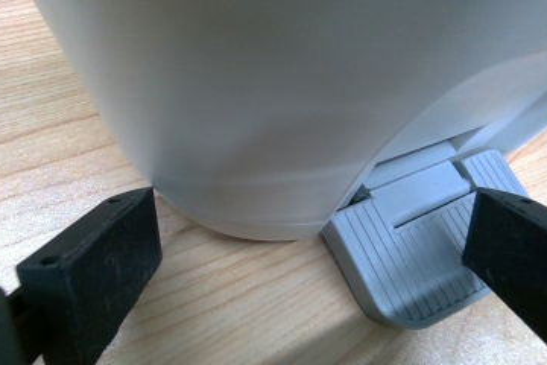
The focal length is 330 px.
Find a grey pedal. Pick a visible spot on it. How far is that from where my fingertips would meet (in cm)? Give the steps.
Where the fingertips would meet: pixel (306, 204), depth ≈ 11.4 cm
Grey pedal: pixel (411, 254), depth ≈ 9.7 cm
Ahead = object depth − fingertip depth = 9.7 − 11.4 = -1.7 cm
Right of the fingertips ≈ 2.9 cm
Down from the fingertips ≈ 1.4 cm
Straight-line distance = √(ahead² + right² + down²) = √((-1.7)² + 2.9² + 1.4²) = 3.6 cm
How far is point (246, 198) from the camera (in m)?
0.074
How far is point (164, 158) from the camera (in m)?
0.069
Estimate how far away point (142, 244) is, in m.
0.076
